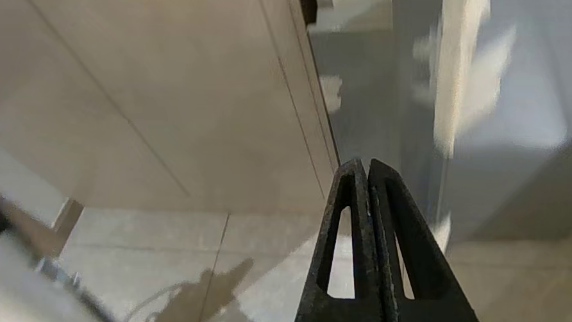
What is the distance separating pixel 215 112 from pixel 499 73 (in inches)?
25.98

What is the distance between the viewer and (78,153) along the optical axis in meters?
1.33

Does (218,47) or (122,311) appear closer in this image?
(218,47)

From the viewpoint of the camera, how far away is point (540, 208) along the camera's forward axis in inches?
40.30

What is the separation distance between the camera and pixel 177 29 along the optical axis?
2.845ft

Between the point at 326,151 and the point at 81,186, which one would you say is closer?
the point at 326,151

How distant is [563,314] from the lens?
102.7 cm

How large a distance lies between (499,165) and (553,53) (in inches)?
12.67

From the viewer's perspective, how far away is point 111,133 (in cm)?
121.4

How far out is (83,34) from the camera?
0.92 m

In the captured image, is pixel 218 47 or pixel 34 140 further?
pixel 34 140

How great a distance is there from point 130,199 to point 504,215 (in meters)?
1.25

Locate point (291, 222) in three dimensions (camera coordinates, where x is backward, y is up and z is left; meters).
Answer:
(-1.406, -0.211, -0.023)

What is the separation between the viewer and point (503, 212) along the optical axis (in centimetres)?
107.0

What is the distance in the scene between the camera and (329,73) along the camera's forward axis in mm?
769

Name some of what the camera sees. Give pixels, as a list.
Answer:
- fridge door [463,63]

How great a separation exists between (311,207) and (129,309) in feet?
2.23

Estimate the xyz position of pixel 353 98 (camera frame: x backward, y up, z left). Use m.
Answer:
(-0.812, 0.123, -0.135)
